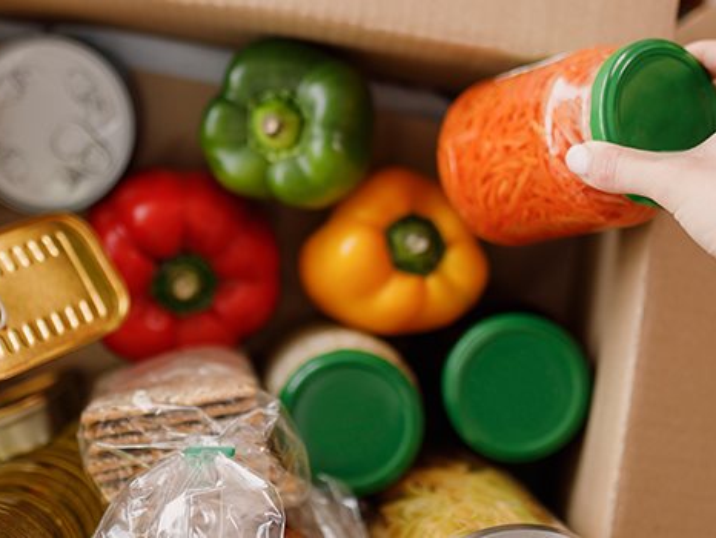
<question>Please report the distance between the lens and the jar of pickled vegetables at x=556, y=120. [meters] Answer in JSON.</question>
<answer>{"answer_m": 0.541}</answer>
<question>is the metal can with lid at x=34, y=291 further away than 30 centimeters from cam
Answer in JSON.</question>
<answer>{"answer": true}</answer>
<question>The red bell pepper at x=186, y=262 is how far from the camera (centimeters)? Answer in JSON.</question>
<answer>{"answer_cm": 70.9}</answer>
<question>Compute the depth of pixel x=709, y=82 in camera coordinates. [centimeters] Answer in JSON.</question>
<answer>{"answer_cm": 52.6}</answer>
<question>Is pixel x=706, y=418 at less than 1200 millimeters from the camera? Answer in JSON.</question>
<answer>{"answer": true}</answer>
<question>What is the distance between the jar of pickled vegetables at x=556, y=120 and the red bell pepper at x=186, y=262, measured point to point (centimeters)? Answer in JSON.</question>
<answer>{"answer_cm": 23.5}</answer>
